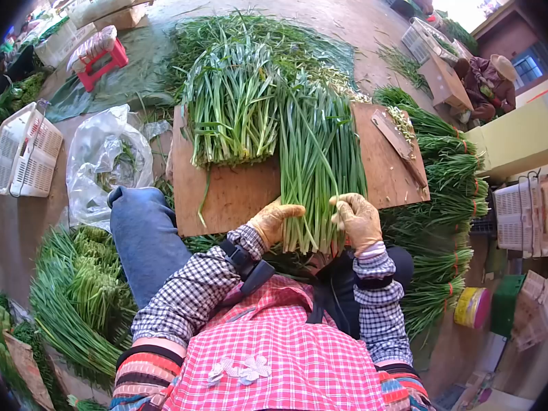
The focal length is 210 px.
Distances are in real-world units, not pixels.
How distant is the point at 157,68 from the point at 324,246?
1233 millimetres

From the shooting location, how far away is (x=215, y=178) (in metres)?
0.459

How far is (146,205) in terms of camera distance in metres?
0.336

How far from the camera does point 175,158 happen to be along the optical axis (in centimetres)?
45.0

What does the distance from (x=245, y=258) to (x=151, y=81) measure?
1118 millimetres

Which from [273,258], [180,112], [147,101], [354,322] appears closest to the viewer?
[354,322]

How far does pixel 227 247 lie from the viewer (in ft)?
1.168

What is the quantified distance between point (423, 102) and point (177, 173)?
187.2 cm

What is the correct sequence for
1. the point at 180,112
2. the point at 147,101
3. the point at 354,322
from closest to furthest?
the point at 354,322, the point at 180,112, the point at 147,101

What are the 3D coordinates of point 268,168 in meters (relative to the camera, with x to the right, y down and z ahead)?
(-0.013, -0.086, 0.480)

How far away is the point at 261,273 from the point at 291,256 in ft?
1.225

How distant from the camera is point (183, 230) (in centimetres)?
42.7

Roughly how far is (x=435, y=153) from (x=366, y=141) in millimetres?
467

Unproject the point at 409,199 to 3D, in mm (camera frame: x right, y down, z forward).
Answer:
(422, -23, 559)

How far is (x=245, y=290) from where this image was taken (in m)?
0.347

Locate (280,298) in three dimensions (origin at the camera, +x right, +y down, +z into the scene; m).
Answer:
(0.012, 0.178, 0.375)

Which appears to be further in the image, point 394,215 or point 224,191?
point 394,215

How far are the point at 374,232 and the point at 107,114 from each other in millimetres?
1006

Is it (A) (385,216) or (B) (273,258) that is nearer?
(B) (273,258)

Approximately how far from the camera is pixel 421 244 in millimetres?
762

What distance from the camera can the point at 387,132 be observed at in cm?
57.3

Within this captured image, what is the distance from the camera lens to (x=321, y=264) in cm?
81.1

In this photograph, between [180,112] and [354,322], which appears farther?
[180,112]
